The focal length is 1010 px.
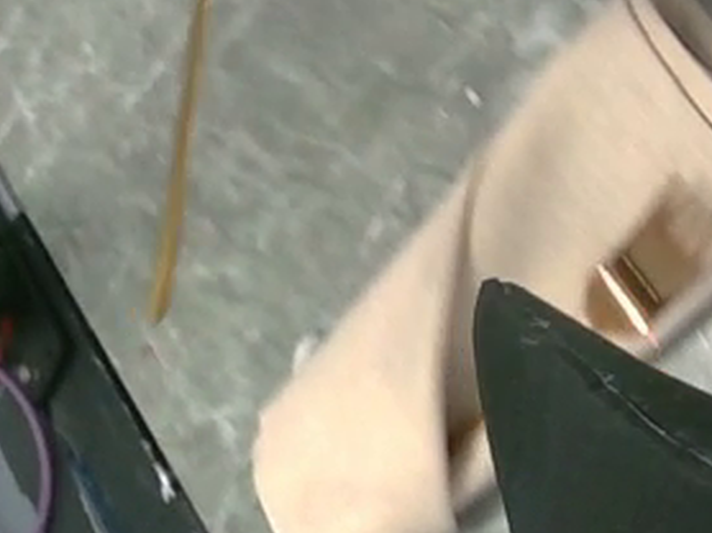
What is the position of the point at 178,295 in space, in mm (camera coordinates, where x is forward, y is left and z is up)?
(520, 93, -15)

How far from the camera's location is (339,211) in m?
0.435

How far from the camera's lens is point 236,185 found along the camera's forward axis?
48.6 cm

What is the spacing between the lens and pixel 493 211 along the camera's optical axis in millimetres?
345

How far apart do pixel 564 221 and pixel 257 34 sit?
0.203 metres

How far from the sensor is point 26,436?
627 mm

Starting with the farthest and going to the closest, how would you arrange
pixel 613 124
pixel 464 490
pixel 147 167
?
pixel 147 167
pixel 464 490
pixel 613 124

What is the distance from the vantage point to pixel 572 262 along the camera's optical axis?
13.27 inches

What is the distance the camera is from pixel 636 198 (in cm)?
31.5

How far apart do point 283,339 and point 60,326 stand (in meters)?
0.202

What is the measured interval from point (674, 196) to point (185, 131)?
0.276m

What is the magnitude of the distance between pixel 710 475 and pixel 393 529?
305mm

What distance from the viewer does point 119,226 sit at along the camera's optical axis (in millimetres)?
560

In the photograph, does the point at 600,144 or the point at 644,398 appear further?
the point at 600,144

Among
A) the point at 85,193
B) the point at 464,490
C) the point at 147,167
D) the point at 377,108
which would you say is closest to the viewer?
the point at 464,490

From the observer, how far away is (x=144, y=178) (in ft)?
1.781

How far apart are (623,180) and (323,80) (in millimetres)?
166

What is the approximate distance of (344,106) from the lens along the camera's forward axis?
432 mm

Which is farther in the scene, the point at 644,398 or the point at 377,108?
the point at 377,108

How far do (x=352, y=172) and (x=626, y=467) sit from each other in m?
0.340

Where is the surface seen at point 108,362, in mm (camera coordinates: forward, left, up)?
(572, 142, -55)

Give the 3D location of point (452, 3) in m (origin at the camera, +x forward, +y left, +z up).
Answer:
(0.391, -0.037, 0.102)

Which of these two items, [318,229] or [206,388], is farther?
[206,388]
